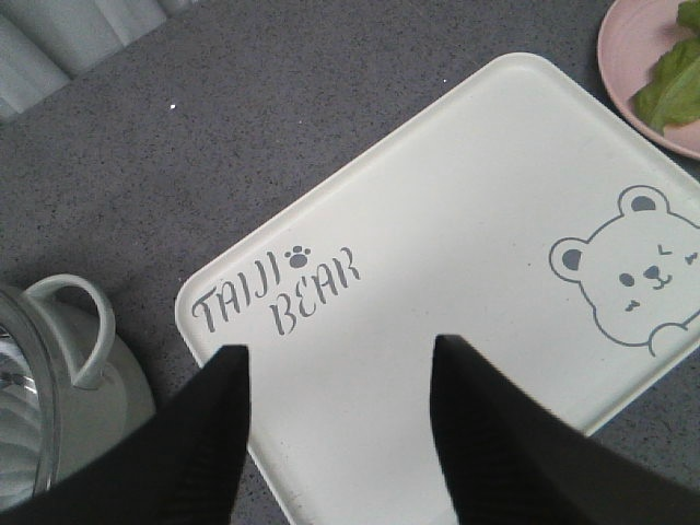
- Depth to the surface at <276, 82>, please.
- About 0.524 m.
- Depth to the surface at <198, 120>, please.
- About 0.522 m.
- Depth to the surface at <140, 171>, please.
- About 0.510 m.
- Depth to the surface at <685, 24>, please.
- About 0.454 m.
- Depth to the surface at <98, 96>, please.
- About 0.556 m.
